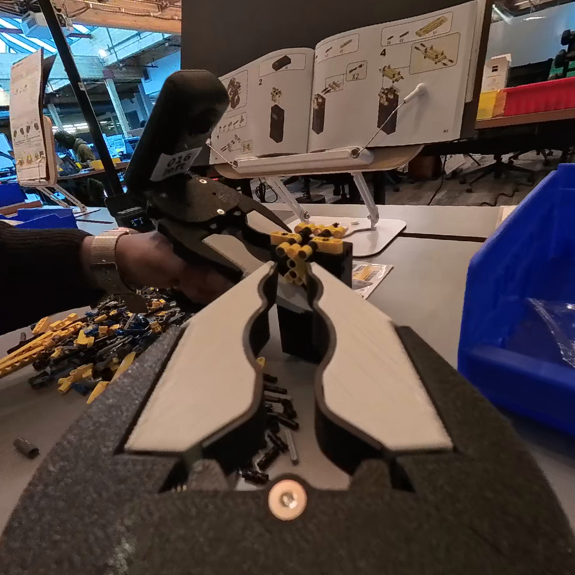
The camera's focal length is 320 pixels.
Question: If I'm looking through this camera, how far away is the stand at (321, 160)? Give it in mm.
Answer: About 408 millimeters

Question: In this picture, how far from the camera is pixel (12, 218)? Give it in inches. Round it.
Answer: About 28 inches

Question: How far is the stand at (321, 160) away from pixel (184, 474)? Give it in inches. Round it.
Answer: About 16 inches

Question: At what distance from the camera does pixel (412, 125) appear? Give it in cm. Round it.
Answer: About 36 centimeters

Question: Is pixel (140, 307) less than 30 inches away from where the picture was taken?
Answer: Yes

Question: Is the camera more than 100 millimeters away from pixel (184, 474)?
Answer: No

